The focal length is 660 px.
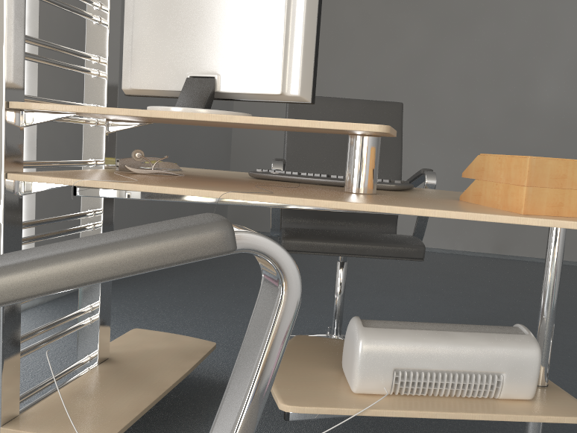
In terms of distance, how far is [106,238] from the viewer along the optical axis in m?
0.39

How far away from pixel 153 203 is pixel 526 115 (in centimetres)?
319

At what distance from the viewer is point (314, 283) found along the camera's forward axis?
409 cm

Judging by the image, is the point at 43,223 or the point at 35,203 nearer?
the point at 43,223

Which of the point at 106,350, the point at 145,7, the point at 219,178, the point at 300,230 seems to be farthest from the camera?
the point at 300,230

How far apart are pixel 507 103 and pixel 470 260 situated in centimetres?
137

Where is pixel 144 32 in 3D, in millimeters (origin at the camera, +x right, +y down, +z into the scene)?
(-349, -446, 1620)

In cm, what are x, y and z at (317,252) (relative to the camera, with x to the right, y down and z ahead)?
(10, 12, 220)

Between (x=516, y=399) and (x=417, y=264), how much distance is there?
354 cm

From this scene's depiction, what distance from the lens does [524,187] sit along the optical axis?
1.31 m

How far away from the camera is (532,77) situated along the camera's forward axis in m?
5.51

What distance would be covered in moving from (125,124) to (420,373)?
3.53ft

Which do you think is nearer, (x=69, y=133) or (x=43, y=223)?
(x=43, y=223)

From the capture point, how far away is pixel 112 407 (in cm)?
170

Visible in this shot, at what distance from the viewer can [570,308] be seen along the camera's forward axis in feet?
12.7

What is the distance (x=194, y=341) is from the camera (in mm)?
2295

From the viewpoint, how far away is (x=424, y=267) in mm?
4924

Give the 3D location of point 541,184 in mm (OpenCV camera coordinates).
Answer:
(504, -64, 1309)

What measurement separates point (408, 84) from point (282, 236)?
3.88 m

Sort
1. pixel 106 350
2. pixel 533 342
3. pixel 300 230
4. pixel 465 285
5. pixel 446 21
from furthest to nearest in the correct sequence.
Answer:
pixel 446 21
pixel 465 285
pixel 300 230
pixel 106 350
pixel 533 342

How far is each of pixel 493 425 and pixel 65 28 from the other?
2.62 m

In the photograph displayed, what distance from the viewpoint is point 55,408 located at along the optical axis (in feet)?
5.48

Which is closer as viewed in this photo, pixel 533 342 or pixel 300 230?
pixel 533 342
